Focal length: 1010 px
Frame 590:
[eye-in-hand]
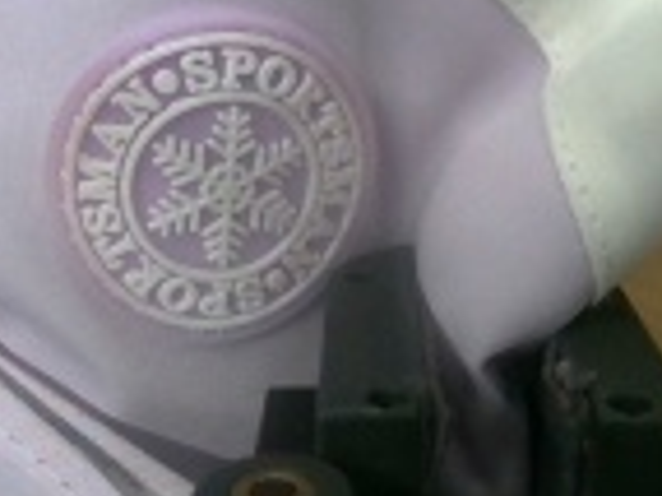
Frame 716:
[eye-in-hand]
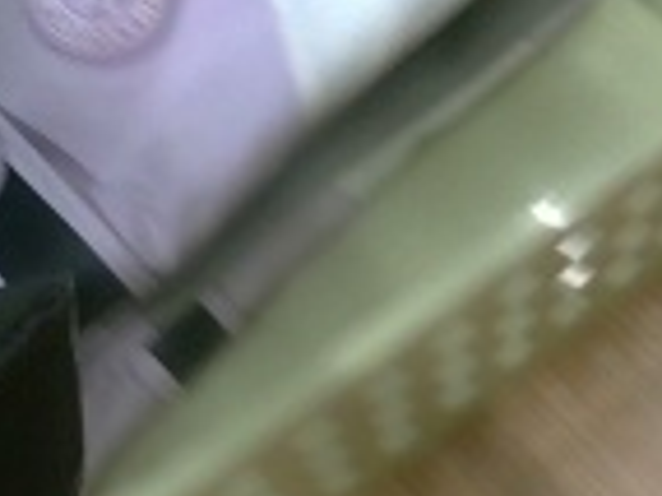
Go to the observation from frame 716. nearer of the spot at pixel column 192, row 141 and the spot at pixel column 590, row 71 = The spot at pixel column 192, row 141
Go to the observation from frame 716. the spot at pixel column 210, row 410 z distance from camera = 234mm
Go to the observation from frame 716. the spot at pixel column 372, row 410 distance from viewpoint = 177mm
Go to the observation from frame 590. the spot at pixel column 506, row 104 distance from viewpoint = 90mm
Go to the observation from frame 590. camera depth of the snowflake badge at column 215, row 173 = 91mm
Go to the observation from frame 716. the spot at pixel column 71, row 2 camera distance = 206mm
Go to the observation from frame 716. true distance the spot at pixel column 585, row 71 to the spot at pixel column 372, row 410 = 128mm
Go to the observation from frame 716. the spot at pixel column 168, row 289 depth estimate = 227mm
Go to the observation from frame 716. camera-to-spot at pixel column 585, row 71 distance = 262mm
